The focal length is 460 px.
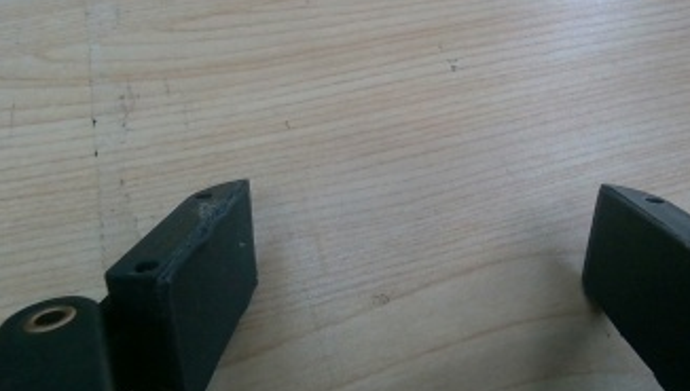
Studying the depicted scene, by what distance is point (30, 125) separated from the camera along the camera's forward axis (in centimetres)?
12.8

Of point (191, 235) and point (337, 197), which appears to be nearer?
point (191, 235)

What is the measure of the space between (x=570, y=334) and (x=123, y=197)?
108 millimetres

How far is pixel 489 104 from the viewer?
12.3 cm

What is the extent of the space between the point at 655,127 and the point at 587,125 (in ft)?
0.060

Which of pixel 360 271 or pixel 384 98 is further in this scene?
pixel 384 98

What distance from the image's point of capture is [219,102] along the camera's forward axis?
0.422 ft

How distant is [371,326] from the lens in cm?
9.8

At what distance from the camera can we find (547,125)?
11.9 cm

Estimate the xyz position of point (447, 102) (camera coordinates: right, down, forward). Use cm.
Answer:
(2.8, -2.5, 12.4)

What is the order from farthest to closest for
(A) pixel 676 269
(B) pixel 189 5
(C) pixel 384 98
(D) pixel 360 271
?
(B) pixel 189 5 → (C) pixel 384 98 → (D) pixel 360 271 → (A) pixel 676 269

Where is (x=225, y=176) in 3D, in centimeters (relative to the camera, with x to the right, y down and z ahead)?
(-3.0, -0.5, 11.7)

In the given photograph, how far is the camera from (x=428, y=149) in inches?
4.62

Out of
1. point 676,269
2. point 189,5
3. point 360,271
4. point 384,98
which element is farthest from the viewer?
point 189,5

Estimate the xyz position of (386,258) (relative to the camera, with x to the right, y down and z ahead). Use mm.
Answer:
(10, 14, 104)

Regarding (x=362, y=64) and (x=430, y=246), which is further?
(x=362, y=64)

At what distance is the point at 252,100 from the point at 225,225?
0.058 metres

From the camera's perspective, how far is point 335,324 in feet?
0.322

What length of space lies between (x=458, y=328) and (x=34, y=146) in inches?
4.56

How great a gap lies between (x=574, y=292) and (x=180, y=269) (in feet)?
0.265

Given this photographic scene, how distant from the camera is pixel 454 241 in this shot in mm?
105

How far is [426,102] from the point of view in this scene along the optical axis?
124 millimetres

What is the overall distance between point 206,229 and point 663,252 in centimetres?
7.2
